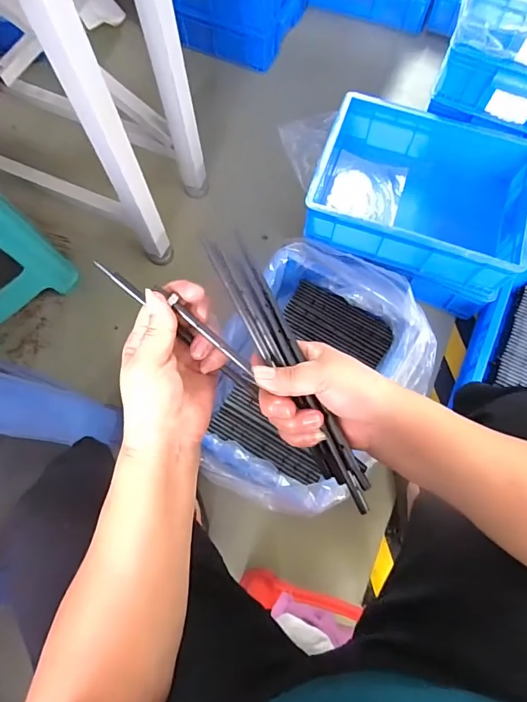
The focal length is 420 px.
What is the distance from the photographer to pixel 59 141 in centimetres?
114.0

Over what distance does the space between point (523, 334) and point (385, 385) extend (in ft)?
2.327

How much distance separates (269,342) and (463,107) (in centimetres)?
82.4

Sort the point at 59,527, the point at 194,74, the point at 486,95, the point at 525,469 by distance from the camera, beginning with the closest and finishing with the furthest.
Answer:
the point at 525,469, the point at 59,527, the point at 486,95, the point at 194,74

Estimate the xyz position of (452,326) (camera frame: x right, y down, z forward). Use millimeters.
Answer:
(412, -53, 914)

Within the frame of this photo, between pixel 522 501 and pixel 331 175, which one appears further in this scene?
pixel 331 175

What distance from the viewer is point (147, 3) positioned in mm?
638

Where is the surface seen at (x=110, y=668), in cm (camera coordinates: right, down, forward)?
(-10.0, 21.0, 28.3)

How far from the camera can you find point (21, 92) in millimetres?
1011

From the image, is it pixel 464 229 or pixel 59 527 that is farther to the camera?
pixel 464 229

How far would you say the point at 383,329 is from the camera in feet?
2.733

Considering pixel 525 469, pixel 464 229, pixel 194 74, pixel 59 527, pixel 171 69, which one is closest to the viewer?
pixel 525 469

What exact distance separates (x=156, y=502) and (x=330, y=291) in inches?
23.72

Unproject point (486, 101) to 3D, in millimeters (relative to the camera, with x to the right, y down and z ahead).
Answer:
(447, -500, 839)

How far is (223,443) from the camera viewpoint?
0.732 meters

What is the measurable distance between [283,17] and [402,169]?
0.594 meters

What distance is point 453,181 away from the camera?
0.920 metres

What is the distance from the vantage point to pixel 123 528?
0.315 meters

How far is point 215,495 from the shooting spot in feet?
2.655

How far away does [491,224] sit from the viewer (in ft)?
3.048

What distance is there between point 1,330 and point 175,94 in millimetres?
587

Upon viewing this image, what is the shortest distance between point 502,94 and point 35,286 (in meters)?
1.012
